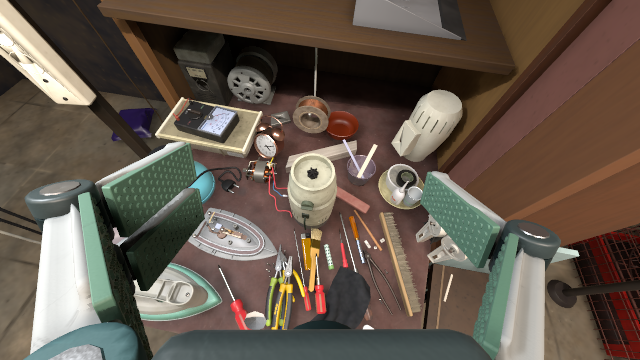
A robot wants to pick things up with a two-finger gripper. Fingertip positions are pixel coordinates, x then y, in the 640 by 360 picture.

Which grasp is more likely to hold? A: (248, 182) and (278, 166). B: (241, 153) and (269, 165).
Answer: A

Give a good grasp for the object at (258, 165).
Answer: [[248, 174], [280, 174]]

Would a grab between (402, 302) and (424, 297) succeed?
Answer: No

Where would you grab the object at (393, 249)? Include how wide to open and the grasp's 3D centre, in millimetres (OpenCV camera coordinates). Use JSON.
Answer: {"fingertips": [[386, 262], [408, 257]], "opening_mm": 54, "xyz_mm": [178, 183, 549]}

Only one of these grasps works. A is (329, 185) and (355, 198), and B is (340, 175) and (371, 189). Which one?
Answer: B

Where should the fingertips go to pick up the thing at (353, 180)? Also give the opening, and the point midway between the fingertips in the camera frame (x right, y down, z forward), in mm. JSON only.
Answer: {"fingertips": [[342, 176], [369, 187]], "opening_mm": 76, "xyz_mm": [94, 6, 630]}

